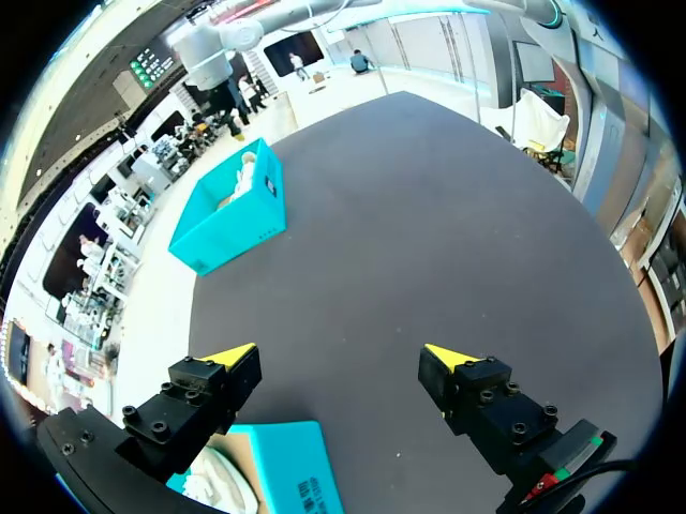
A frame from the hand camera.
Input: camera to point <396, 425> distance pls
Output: around 23.5 cm
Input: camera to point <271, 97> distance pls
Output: around 569.3 cm
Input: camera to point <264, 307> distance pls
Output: around 42.2 cm
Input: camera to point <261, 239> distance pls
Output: around 52.5 cm
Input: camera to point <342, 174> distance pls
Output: around 56.9 cm
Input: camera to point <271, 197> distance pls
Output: around 50.9 cm
